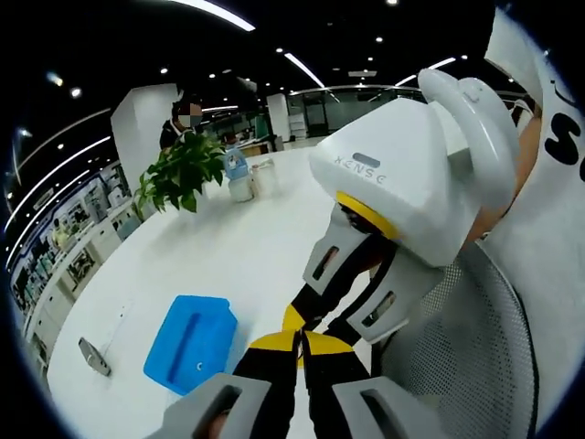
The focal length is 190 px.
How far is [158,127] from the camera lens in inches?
77.34

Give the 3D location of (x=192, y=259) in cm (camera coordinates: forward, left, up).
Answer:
(46.2, 30.1, -6.5)

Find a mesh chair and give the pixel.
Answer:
(458, 347)

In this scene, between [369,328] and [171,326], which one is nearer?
[369,328]

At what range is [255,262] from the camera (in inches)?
16.35

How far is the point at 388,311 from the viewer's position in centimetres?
10.1

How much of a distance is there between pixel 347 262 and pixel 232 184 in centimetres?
65.7

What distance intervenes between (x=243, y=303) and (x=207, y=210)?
53.5cm

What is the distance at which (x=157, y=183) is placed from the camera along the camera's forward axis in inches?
19.29

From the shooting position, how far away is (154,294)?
0.368 m

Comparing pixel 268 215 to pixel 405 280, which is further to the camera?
pixel 268 215

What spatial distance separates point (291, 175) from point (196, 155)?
46.6 centimetres

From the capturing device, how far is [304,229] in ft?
1.600

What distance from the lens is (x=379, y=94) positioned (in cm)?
425.1

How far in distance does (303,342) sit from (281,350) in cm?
2.7

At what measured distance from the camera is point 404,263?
98 millimetres

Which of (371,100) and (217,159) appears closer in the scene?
(217,159)

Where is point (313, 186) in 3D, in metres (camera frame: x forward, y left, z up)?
(0.716, -0.043, 0.187)
